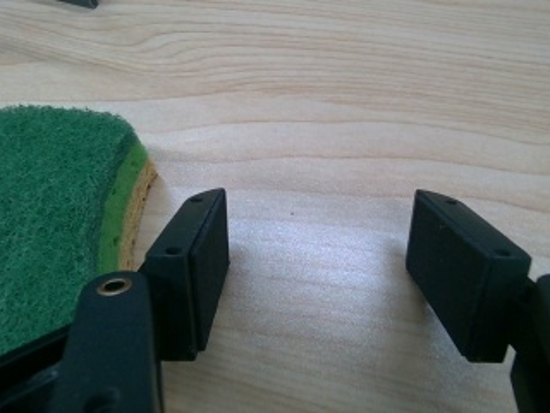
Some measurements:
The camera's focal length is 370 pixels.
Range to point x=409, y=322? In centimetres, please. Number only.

10

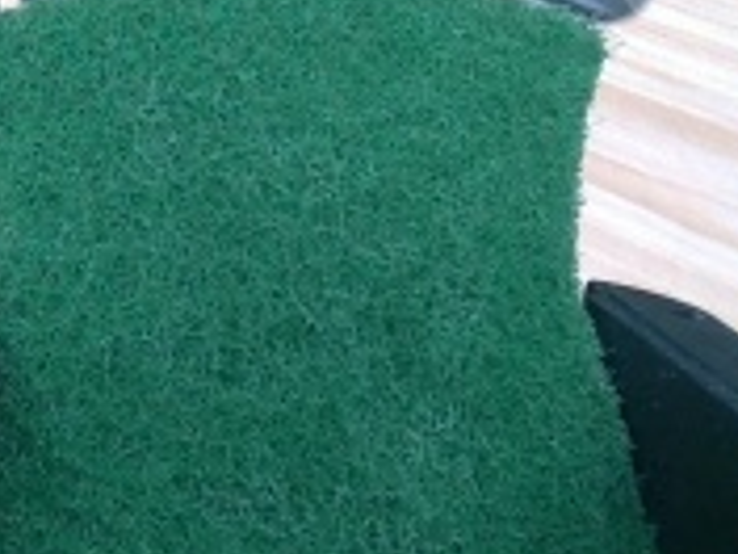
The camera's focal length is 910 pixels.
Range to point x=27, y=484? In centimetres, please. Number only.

8

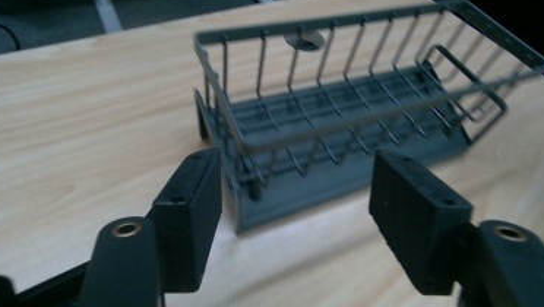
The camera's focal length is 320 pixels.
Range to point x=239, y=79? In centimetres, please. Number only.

32

